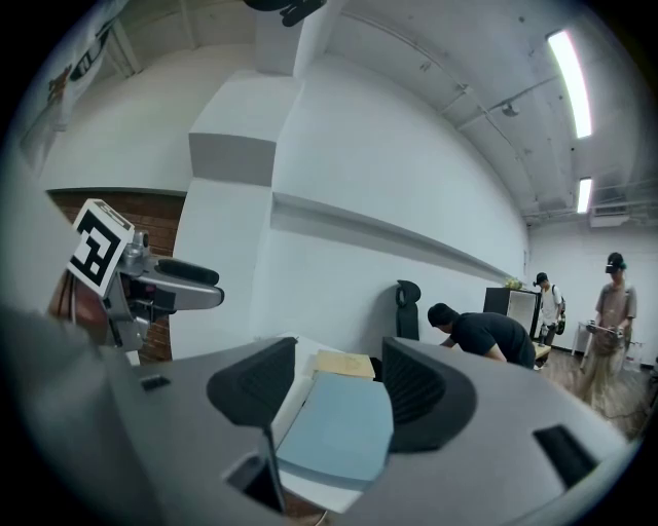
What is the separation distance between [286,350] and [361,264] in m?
0.942

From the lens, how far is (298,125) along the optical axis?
70.8 cm

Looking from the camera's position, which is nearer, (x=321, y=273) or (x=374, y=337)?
(x=321, y=273)

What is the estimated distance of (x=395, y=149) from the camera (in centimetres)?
92.9

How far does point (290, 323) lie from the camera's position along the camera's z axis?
856mm

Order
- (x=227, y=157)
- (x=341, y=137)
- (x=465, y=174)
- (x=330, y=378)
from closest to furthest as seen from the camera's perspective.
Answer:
(x=330, y=378)
(x=227, y=157)
(x=341, y=137)
(x=465, y=174)

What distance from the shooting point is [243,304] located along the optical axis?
0.597 m

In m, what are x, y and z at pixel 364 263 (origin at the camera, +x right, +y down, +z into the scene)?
(0.192, 0.022, 1.015)

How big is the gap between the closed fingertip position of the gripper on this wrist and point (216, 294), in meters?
0.136

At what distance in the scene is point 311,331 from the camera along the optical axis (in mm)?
898

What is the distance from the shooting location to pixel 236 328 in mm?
584

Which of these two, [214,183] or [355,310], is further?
[355,310]

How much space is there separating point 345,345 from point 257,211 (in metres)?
0.970

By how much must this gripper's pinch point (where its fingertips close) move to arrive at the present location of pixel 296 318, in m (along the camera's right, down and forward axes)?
(-0.222, 0.294, 0.761)

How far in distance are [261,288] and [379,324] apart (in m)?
0.839

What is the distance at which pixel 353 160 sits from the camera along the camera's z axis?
32.05 inches

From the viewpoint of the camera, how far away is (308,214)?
88.4cm

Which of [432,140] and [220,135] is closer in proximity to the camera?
[220,135]

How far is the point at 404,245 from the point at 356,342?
80.5 cm

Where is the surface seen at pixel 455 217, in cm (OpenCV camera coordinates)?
(107.5, -38.5, 115.5)

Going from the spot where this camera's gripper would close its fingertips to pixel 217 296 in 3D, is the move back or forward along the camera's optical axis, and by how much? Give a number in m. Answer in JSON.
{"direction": "forward", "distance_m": 0.044}

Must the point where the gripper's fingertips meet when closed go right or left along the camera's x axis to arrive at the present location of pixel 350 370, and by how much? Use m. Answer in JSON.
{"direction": "right", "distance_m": 0.060}

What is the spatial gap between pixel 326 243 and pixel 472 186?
182.9 cm

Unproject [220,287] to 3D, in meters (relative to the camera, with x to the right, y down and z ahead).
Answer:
(-0.488, 0.114, 0.566)

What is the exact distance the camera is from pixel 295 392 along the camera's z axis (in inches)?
15.37

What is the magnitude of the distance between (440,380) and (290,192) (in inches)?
31.29

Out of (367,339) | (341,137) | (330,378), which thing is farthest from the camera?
(367,339)
